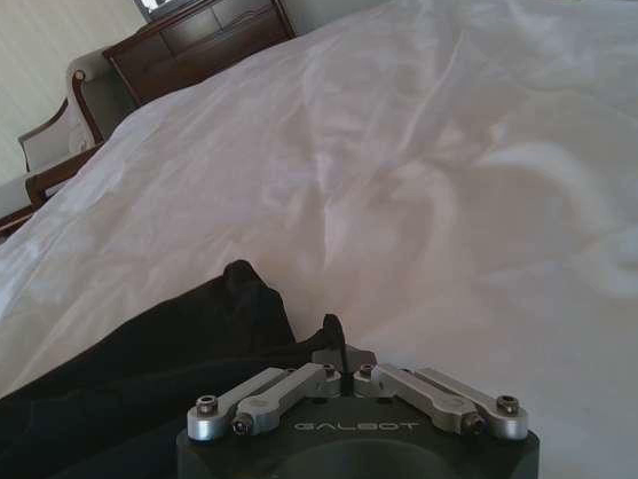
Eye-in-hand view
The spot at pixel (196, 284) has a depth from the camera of 40.4 cm.
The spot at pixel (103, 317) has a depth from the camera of 41.9 cm.
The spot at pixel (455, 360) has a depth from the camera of 22.2 cm.
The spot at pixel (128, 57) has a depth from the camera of 288.5 cm.
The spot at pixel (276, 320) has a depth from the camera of 29.8 cm.
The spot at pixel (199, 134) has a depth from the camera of 86.1 cm.
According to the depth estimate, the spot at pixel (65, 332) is 42.5 cm from the camera.
